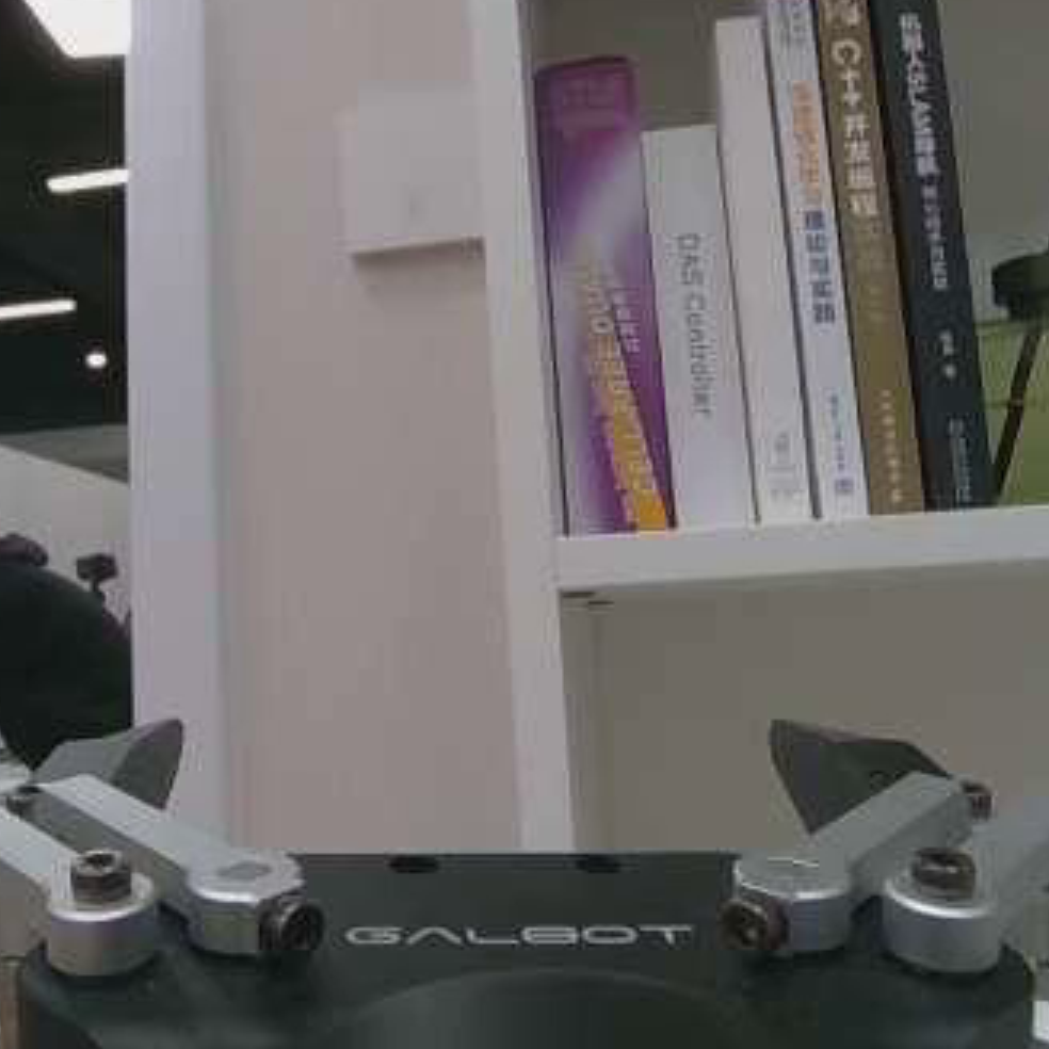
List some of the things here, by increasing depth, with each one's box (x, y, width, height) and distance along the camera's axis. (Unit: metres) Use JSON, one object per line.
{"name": "white book", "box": [713, 16, 99, 508], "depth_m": 0.496}
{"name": "white book", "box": [643, 125, 112, 403], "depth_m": 0.505}
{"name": "purple book", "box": [537, 58, 135, 476], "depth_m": 0.512}

